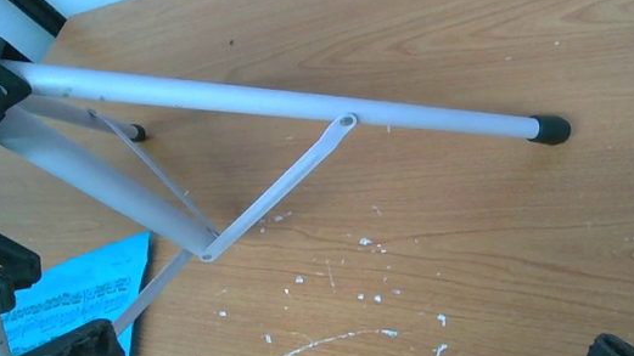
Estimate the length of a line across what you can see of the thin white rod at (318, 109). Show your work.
Physical size: about 27.2 cm
Edges: (22, 77), (537, 133)
Size in the image = sqrt((537 - 22)^2 + (133 - 77)^2) = 518 px
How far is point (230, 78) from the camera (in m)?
0.51
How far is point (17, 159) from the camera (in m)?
0.62
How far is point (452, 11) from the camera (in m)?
0.42
